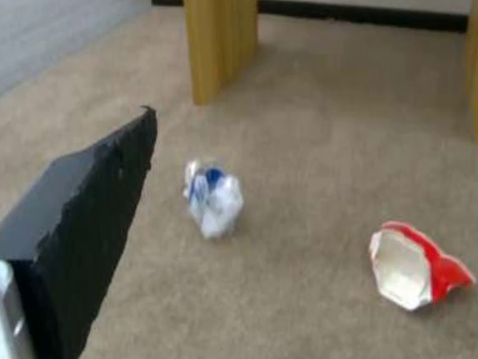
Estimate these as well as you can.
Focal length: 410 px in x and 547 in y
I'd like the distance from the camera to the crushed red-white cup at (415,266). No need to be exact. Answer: 57 cm
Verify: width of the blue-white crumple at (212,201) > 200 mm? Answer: no
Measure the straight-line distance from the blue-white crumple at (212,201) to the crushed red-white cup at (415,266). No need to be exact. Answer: 33 cm
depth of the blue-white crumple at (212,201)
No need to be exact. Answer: 68 cm
